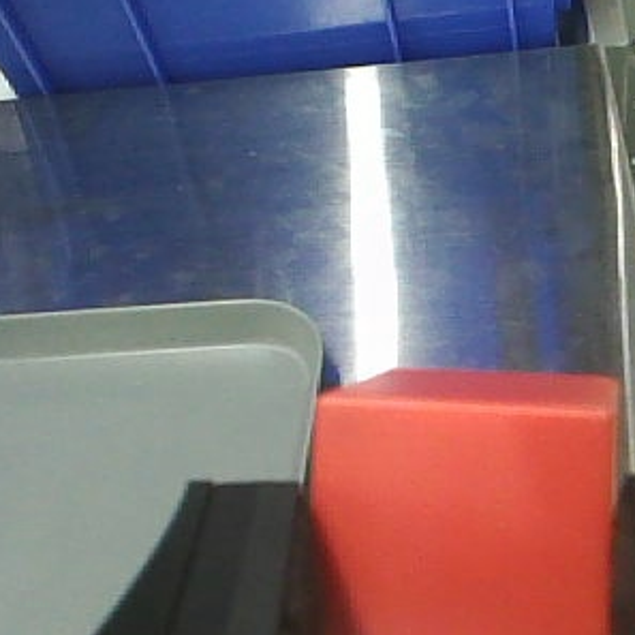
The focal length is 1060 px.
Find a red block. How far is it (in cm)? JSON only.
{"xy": [458, 482], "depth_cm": 10.7}
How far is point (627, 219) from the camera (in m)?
0.462
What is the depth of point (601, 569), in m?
0.106
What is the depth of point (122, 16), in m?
0.595
